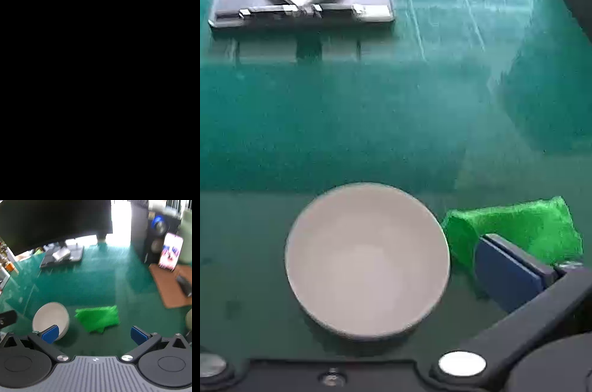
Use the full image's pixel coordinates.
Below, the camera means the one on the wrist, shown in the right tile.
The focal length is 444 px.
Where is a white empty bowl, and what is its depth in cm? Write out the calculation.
Position in the image: (368, 259)
Edge pixels: (288, 282), (446, 241)
Apparent size = sqrt((446 - 288)^2 + (282 - 241)^2) = 163 px
Physical size: about 11.4 cm
Depth = focal length * physical size / apparent size = 444 * 11.4 / 163 = 31.1 cm
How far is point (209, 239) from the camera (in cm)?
34.8
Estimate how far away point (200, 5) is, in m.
0.541
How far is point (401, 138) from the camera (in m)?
0.408
